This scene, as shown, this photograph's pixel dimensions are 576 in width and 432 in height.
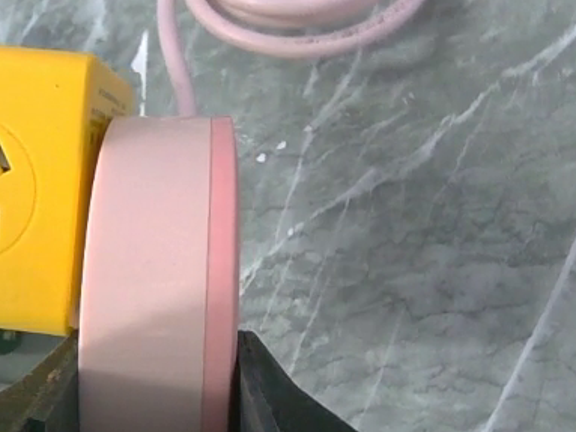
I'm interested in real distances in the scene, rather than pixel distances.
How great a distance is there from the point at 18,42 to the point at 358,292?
259mm

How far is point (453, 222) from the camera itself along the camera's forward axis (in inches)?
9.60

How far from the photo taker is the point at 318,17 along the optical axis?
277 millimetres

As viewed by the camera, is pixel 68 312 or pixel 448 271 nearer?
pixel 68 312

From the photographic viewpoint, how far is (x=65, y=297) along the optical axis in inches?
4.93

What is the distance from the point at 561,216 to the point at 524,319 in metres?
0.036

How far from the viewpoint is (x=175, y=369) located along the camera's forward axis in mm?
114

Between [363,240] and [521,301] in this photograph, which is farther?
[363,240]

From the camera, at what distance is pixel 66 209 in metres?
0.124

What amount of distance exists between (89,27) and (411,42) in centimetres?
18.0

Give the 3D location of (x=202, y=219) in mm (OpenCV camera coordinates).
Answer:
(-16, 1, 120)

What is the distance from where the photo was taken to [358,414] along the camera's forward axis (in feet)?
0.822

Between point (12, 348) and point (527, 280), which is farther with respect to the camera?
point (12, 348)

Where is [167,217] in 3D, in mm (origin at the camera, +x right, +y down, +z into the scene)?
(-22, 0, 119)

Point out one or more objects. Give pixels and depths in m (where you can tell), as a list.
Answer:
- pink disc [157,250]: 0.117 m
- pink cable [300,9]

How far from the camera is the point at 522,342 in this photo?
0.748 ft

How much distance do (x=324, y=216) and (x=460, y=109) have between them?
64 millimetres

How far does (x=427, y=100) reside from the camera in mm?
254
